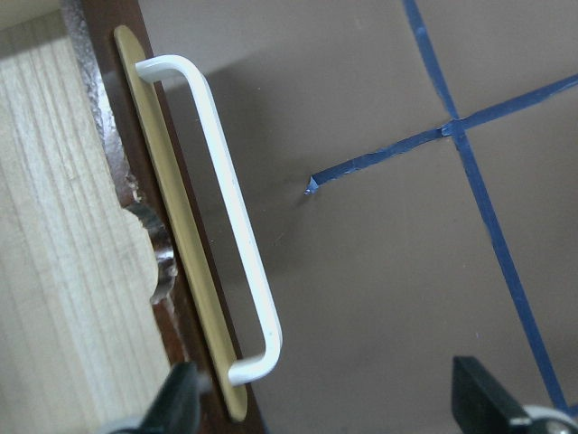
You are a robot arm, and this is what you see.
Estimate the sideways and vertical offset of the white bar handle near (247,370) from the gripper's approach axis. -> 3.4 centimeters left, then 2.2 centimeters down
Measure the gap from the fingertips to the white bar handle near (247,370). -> 6.1 centimeters
